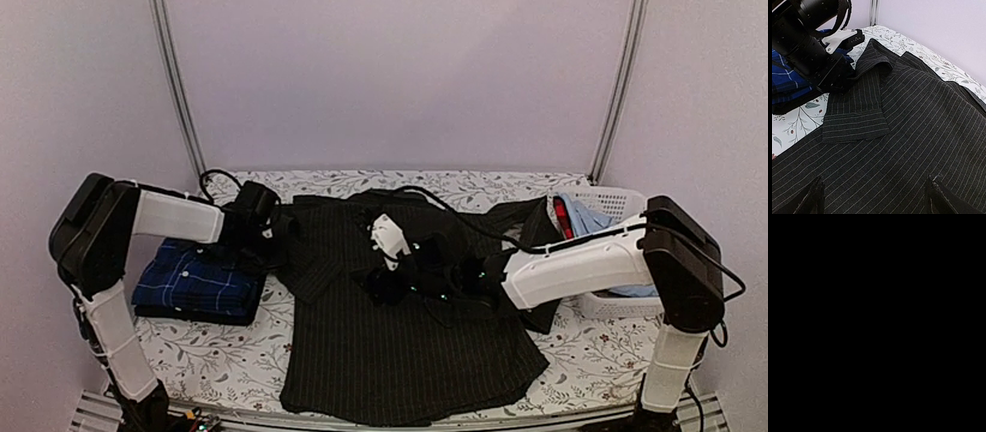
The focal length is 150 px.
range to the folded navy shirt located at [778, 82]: 243 millimetres.
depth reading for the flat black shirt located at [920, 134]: 273 millimetres.
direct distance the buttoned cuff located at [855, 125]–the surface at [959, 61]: 425 millimetres.
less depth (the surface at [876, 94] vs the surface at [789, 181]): The surface at [789, 181].
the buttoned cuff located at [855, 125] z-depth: 263 millimetres.
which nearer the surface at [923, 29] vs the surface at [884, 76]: The surface at [884, 76].
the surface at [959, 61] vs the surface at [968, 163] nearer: The surface at [968, 163].
